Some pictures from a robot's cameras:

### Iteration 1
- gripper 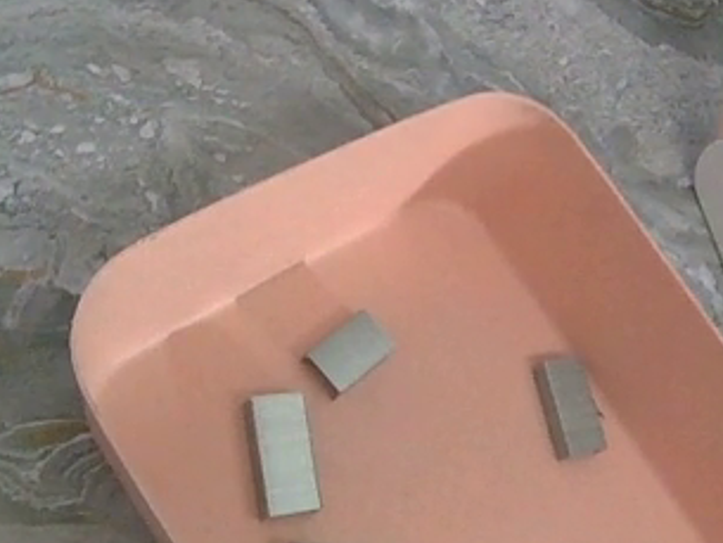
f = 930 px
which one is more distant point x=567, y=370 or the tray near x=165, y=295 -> Point x=567, y=370
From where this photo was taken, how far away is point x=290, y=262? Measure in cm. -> 23.3 cm
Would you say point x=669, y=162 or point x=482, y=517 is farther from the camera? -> Point x=669, y=162
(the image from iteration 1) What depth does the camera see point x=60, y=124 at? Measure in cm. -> 23.1 cm

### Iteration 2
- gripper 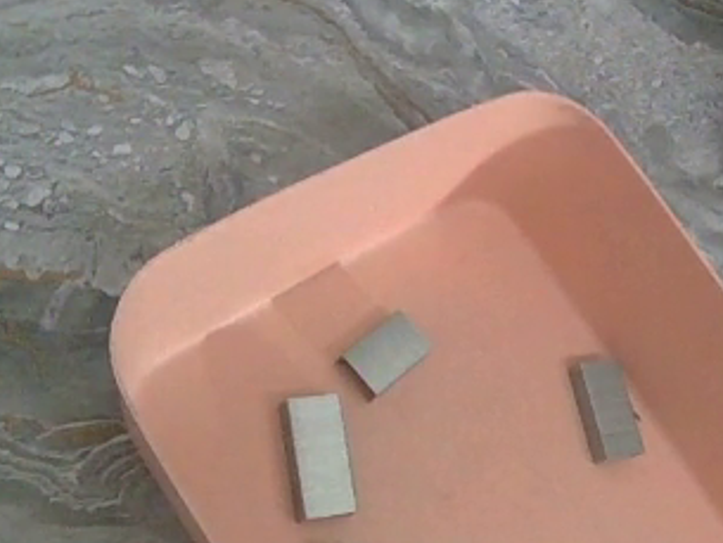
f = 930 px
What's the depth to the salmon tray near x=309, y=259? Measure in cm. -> 22.8 cm
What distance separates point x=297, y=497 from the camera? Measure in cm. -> 20.4 cm
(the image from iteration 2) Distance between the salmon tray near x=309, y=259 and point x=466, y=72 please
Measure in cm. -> 8.4 cm

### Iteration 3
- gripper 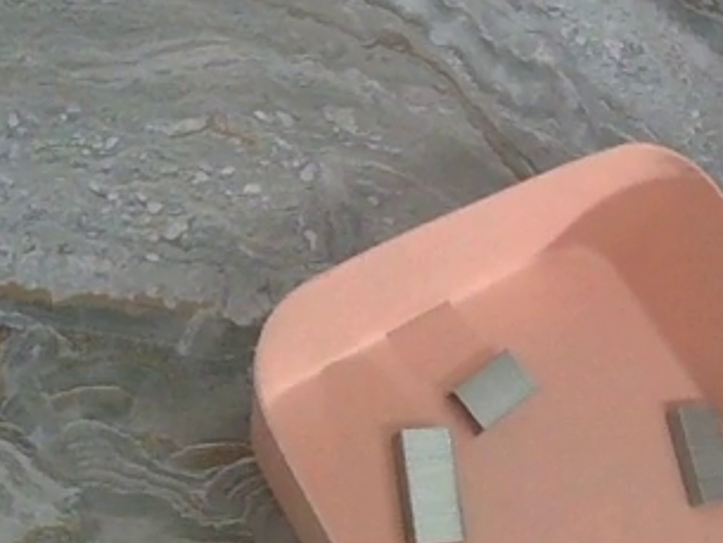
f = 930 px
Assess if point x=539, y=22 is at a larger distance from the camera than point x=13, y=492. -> Yes
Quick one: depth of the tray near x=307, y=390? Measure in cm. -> 22.0 cm

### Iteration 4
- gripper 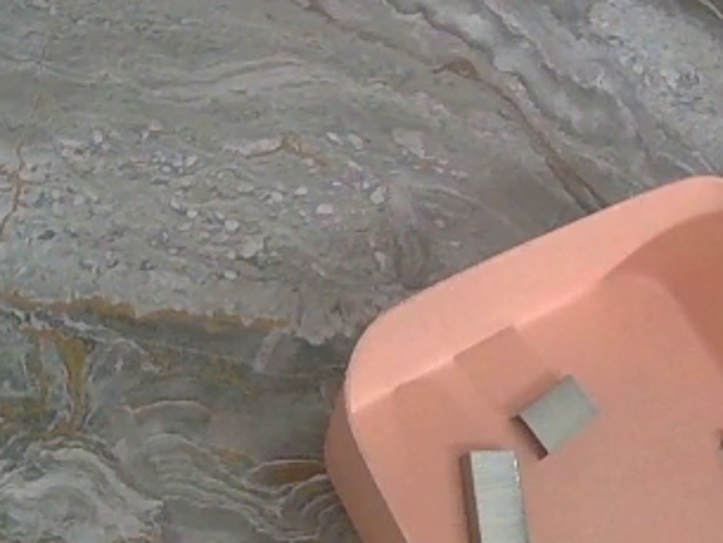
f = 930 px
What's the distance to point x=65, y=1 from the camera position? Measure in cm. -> 24.9 cm
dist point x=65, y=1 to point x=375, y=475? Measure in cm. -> 15.3 cm
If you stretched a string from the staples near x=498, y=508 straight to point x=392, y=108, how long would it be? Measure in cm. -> 11.5 cm
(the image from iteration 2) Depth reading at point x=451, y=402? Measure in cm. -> 22.7 cm
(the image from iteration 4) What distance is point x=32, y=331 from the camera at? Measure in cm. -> 21.1 cm
